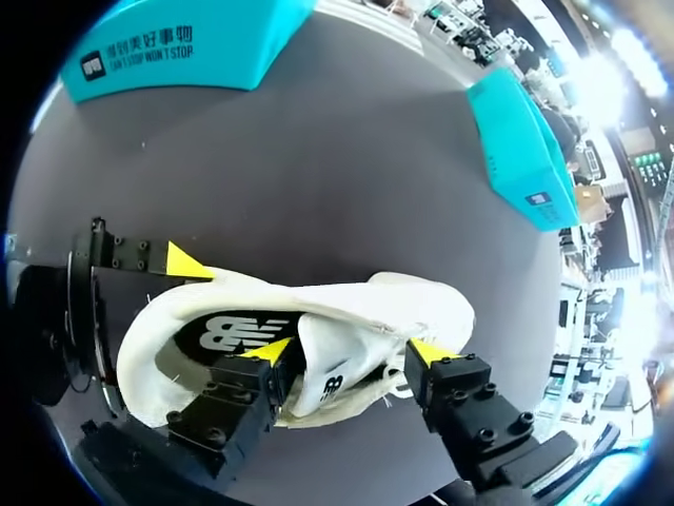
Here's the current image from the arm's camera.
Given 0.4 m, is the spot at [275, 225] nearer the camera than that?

yes

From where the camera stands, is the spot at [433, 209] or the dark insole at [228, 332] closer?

The nearer one is the dark insole at [228, 332].

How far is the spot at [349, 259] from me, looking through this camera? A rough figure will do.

21 cm, roughly.

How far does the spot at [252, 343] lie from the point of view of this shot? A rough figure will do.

Its depth is about 13 cm.

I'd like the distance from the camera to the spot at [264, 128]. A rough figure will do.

Roughly 18 cm.

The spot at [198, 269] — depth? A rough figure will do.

The spot at [198, 269] sits about 12 cm away.

